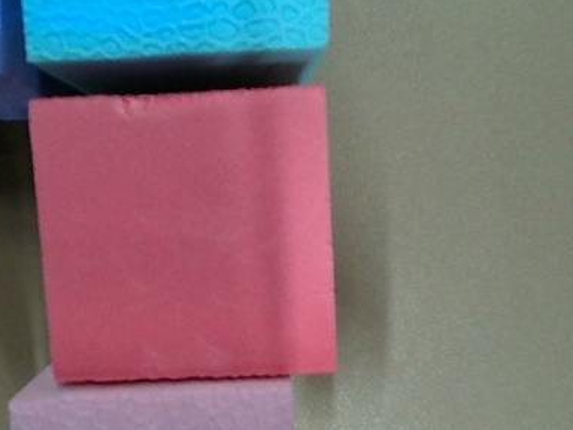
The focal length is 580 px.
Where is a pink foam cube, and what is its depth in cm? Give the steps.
Pixel: (185, 203)
Opposite edges: (43, 241), (330, 228)
Span in the image = √((330 - 43)² + (241 - 228)²) = 287 px
Physical span ≈ 5.9 cm
Distance from the camera = focal length × physical span / span in the image = 580 × 5.9 / 287 = 11.9 cm
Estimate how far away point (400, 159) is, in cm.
17.5
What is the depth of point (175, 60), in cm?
11.5
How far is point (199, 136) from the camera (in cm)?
11.5
